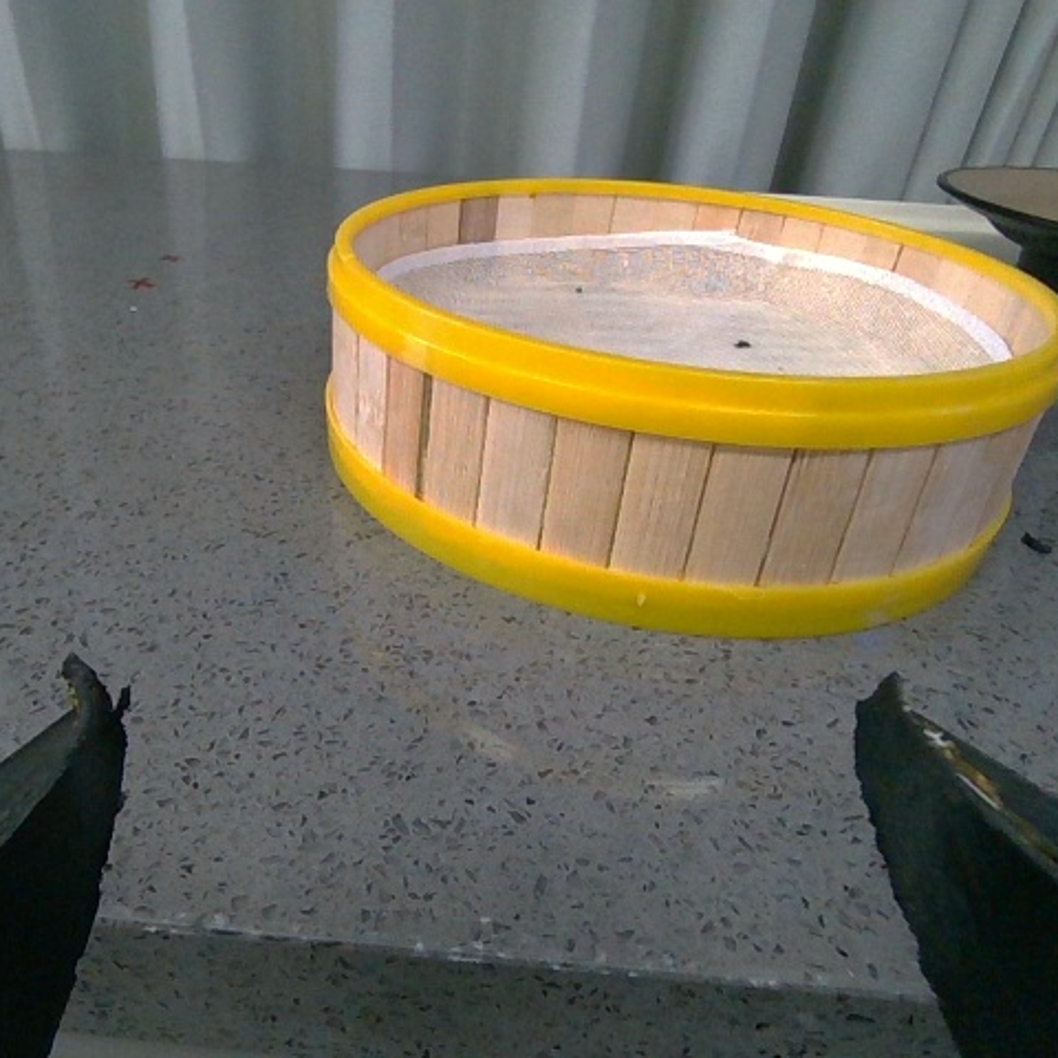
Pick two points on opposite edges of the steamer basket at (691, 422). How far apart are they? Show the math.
True size ≈ 18.6 cm
Opposite edges: (330, 368), (1026, 450)
Size in pixels = √((1026 − 330)² + (450 − 368)²) = 701 px
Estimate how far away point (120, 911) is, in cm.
15.0
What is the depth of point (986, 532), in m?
0.23
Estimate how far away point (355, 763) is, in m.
0.18
